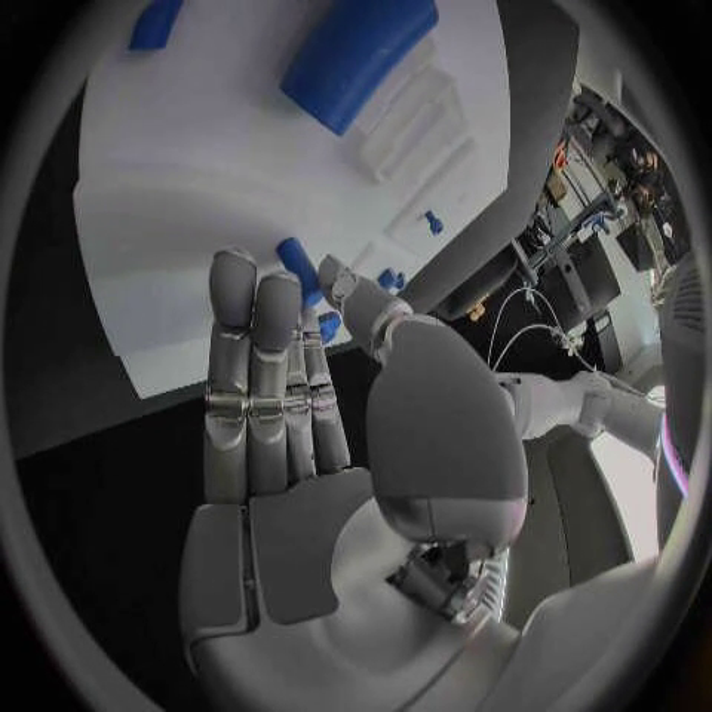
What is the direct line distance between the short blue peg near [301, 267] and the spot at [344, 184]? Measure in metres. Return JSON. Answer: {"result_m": 0.056}
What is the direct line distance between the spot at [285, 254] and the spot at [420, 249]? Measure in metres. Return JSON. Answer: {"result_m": 0.202}
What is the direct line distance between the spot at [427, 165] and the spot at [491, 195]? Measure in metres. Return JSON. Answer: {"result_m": 0.166}
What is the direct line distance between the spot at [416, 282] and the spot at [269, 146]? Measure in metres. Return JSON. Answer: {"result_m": 0.349}
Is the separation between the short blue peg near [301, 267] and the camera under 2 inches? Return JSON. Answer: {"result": false}
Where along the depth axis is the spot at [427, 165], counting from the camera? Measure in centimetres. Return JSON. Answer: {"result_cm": 12.9}
